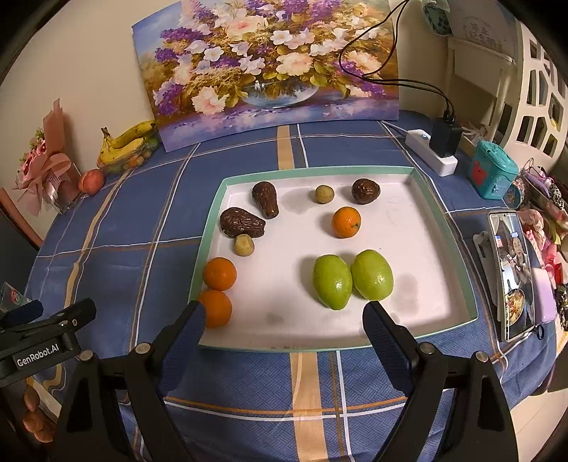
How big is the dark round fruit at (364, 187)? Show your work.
Real size: about 3.3 cm
Edges: (361, 178), (370, 203)
Apparent size = sqrt((370 - 361)^2 + (203 - 178)^2) = 27 px
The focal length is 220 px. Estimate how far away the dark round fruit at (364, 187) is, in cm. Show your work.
Depth = focal length * real size / apparent size = 220 * 3.3 / 27 = 26.9 cm
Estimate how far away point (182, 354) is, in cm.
7.7
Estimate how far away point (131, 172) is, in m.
0.447
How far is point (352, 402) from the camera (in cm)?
14.4
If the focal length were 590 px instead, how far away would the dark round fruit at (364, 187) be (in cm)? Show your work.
Depth = focal length * real size / apparent size = 590 * 3.3 / 27 = 72.1 cm
